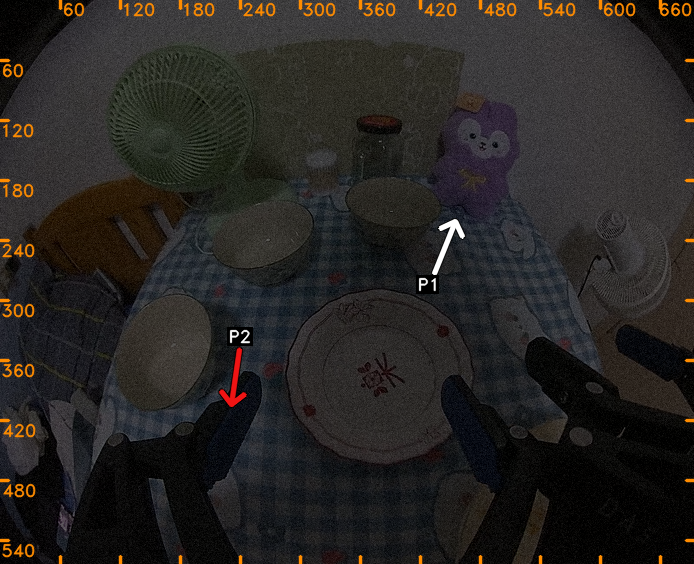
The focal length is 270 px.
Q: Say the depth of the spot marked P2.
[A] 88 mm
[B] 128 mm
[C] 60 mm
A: [A] 88 mm
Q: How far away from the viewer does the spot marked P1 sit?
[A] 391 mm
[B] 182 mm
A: [A] 391 mm
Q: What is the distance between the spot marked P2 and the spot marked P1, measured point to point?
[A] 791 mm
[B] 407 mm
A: [B] 407 mm
